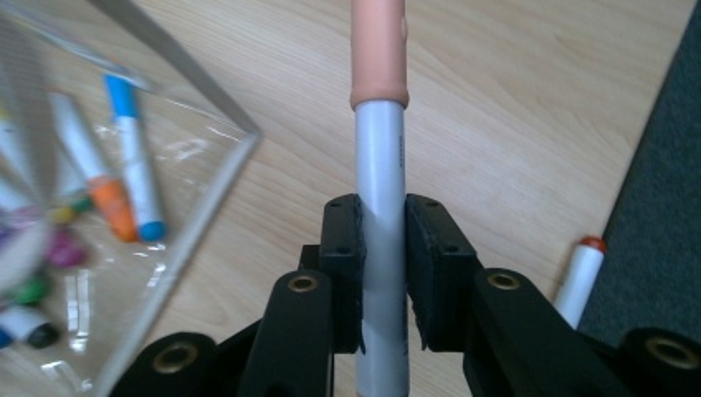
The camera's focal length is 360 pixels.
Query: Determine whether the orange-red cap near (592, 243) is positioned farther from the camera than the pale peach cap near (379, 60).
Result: Yes
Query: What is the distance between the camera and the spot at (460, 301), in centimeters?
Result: 7.7 cm
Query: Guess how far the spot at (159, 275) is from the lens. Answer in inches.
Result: 8.9 in
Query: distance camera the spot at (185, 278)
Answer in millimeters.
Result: 230 mm
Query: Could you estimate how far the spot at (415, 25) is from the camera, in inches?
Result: 10.8 in
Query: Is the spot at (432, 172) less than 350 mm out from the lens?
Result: Yes
